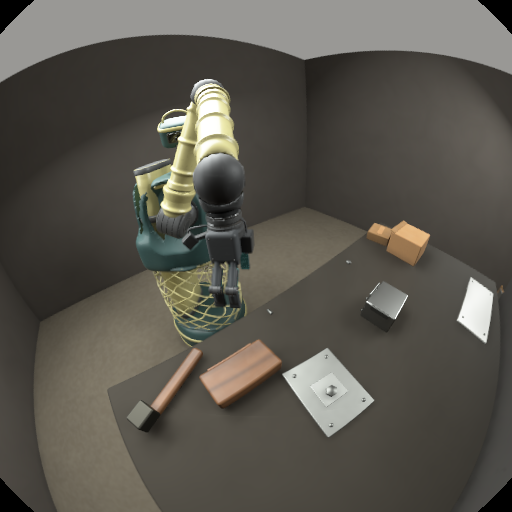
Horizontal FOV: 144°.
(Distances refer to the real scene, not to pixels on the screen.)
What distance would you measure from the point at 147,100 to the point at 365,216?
3.047 m

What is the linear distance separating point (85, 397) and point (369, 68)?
4375mm

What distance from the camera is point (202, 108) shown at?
0.373 metres

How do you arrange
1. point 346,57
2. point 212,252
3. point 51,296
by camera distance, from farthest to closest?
point 346,57
point 51,296
point 212,252

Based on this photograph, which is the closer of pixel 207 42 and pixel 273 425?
pixel 273 425

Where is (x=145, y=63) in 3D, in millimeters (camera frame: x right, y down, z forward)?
(-1058, -1844, 1115)

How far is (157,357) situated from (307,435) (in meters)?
1.297

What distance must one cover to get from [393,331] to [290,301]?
390 millimetres

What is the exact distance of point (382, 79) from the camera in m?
1.463

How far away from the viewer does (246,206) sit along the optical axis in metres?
2.714

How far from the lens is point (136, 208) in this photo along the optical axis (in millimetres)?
908

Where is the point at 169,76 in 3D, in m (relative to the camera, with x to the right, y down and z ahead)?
(-0.859, -1.783, 1.338)

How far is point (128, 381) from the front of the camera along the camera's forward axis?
44.5 cm

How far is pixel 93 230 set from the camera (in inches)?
62.38

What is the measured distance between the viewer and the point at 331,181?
2845mm

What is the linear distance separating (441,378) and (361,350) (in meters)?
0.312

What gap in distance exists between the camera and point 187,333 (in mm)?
1253

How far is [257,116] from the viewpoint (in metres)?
2.164

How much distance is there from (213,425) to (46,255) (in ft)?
7.409

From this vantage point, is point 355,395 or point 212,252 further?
point 355,395

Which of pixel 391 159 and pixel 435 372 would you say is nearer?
pixel 435 372

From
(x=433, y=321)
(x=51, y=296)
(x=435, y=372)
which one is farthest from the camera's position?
(x=51, y=296)

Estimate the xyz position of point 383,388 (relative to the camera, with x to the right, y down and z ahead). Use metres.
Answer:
(0.350, 0.364, 0.400)
